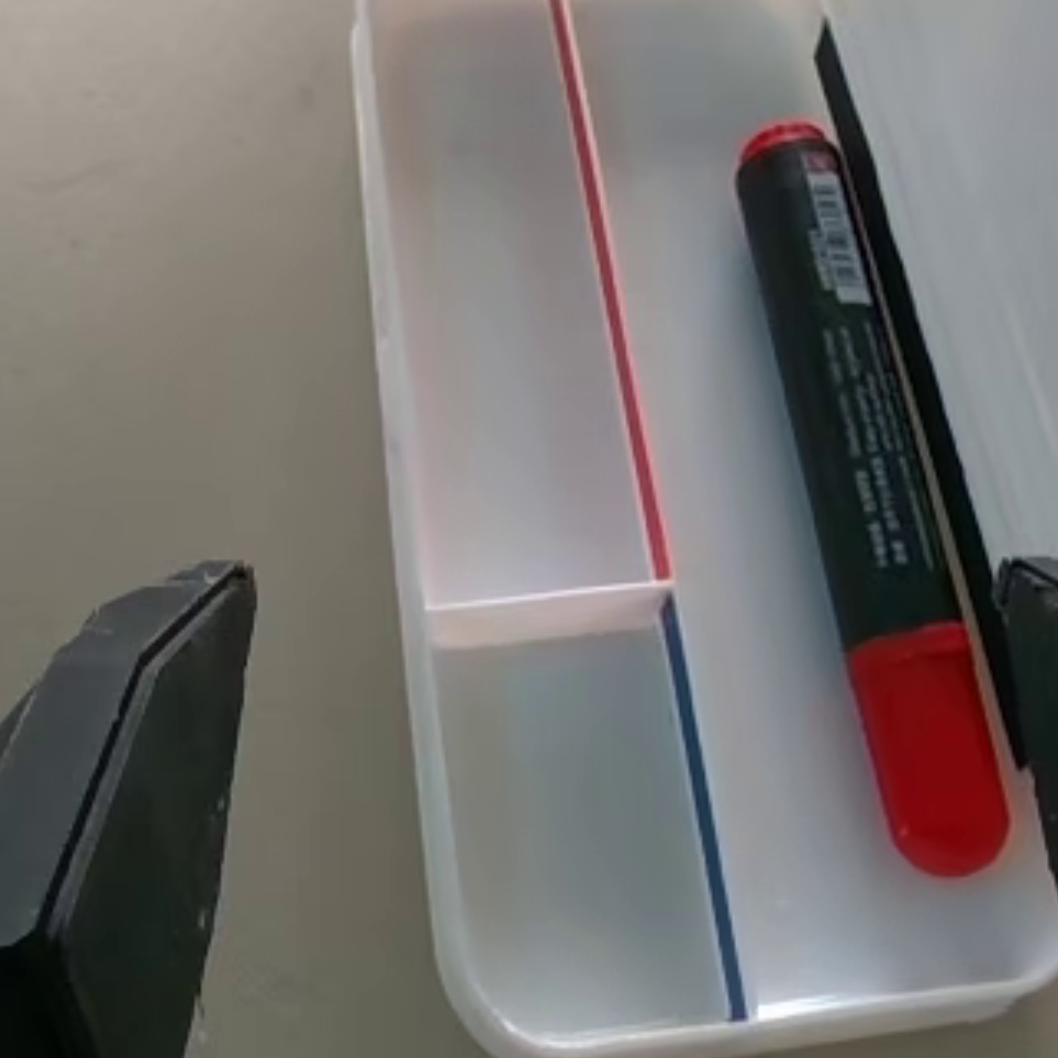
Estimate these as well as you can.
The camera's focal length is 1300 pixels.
Operator: what depth is the red cap @ x=917, y=683 at
A rough figure will do.
Robot: 18 centimetres
Operator: Can u tell how long the red cap @ x=917, y=683 is
A rough figure will do.
Robot: 3 centimetres
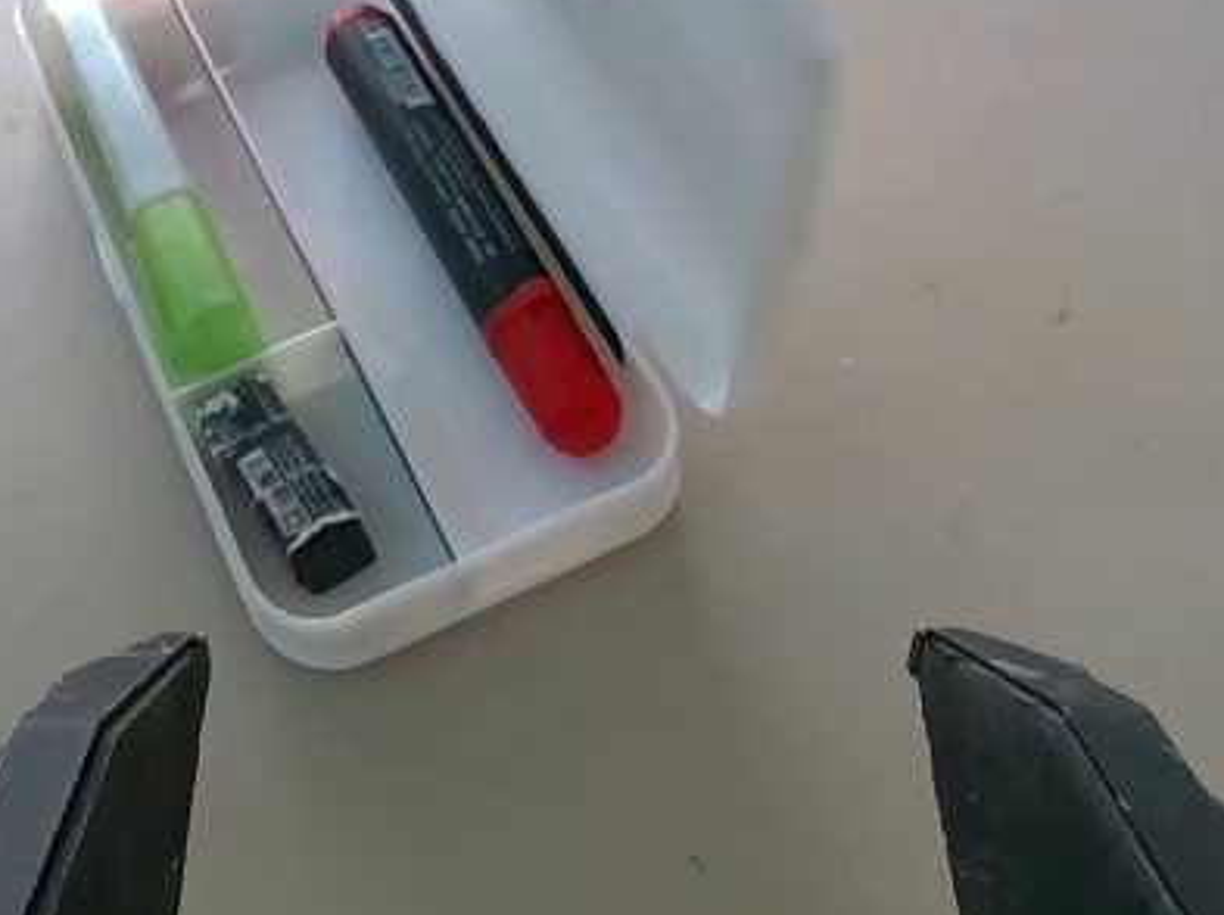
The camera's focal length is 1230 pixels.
Operator: what depth is the red cap @ x=552, y=365 at
A rough figure will do.
Robot: 24 centimetres
